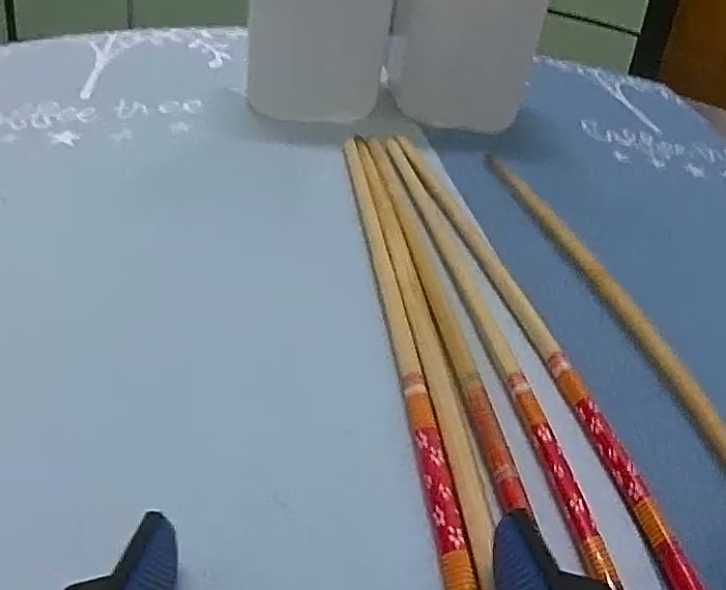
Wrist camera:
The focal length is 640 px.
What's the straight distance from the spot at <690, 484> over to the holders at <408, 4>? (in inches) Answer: About 9.4 in
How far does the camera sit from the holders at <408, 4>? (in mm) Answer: About 283 mm
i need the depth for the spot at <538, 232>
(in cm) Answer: About 24.9 cm
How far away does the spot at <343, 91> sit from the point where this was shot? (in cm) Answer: About 30.1 cm
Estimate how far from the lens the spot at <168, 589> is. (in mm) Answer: About 110 mm
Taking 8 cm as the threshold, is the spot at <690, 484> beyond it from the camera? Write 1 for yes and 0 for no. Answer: 1
